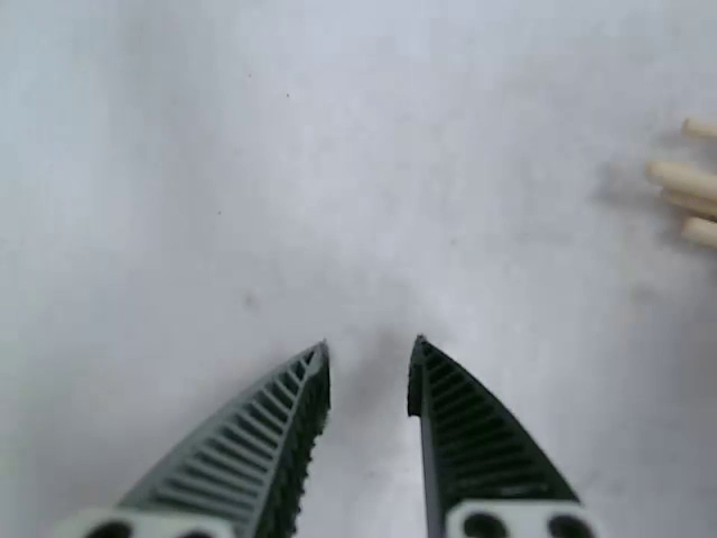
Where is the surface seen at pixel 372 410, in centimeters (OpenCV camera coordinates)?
(0.5, 4.4, 15.9)

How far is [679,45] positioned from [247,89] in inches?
5.15

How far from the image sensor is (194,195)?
175 mm

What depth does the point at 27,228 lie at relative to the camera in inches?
7.42

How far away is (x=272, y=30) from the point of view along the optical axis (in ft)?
0.55

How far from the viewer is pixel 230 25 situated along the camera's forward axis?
0.17 meters

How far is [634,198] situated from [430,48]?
75mm

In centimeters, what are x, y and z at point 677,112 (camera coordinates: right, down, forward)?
(8.9, -4.4, 14.1)

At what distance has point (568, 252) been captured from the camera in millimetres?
147

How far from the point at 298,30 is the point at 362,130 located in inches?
1.55

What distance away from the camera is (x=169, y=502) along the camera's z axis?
85mm

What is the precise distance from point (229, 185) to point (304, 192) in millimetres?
27

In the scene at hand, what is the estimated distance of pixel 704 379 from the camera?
0.455 feet

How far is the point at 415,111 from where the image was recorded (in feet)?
0.52

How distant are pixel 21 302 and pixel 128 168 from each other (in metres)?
0.07

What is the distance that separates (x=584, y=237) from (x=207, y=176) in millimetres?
122

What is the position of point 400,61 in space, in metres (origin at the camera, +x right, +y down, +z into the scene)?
(0.013, -0.066, 0.159)

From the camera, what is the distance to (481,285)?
153 millimetres
